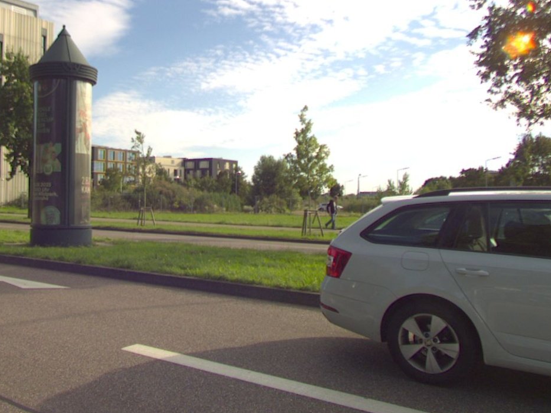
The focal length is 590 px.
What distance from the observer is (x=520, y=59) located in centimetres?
2256

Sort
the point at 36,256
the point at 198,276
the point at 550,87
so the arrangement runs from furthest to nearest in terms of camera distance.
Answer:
1. the point at 550,87
2. the point at 36,256
3. the point at 198,276

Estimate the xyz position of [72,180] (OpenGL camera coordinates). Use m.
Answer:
(-4.83, 0.58, -13.41)

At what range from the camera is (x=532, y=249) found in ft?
16.8

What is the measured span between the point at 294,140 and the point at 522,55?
8.75m

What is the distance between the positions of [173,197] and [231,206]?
23.2 ft

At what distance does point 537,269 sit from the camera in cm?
449

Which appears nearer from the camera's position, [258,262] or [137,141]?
[258,262]

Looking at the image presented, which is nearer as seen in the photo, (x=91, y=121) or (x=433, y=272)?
(x=433, y=272)

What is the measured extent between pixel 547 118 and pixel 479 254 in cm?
2108

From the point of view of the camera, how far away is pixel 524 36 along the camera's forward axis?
2210cm

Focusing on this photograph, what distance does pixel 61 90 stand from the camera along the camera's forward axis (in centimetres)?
1323

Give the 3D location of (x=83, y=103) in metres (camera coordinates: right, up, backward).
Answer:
(-4.64, 2.43, -13.64)

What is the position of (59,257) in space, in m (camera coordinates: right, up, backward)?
(-4.15, -0.97, -10.83)

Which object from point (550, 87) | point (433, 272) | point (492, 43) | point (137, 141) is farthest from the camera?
point (137, 141)

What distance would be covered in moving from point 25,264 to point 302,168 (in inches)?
589

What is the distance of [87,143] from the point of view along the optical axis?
1375 cm

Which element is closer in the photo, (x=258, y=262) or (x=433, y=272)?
(x=433, y=272)

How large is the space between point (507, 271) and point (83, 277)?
23.4 feet

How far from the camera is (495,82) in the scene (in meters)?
23.2

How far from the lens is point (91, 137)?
552 inches

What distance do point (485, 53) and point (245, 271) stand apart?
16.7m

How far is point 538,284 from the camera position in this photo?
4.45 m
